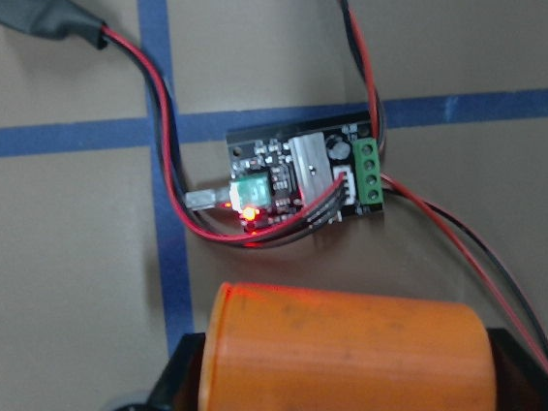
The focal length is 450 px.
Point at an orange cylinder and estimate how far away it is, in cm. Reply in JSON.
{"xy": [347, 348], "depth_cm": 10.7}
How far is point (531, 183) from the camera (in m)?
0.16
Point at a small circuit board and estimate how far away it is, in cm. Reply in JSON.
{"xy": [303, 184], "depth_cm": 14.7}
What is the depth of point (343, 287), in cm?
16.5
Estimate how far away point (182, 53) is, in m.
0.15
